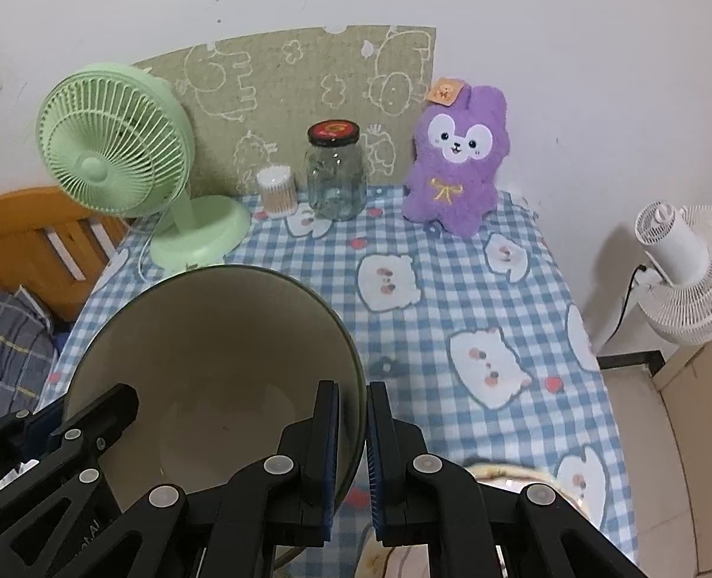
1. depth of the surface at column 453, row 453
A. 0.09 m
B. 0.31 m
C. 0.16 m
B
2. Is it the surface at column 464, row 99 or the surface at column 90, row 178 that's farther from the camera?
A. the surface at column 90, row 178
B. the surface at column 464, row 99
B
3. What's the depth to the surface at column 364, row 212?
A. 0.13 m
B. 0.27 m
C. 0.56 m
C
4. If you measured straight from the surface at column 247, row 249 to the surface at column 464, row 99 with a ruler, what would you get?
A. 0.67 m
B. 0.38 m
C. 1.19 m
B
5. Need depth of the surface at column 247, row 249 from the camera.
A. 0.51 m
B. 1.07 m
A
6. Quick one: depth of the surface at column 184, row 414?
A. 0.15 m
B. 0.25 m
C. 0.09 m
A
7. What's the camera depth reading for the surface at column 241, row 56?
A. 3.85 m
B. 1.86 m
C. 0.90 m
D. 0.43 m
D
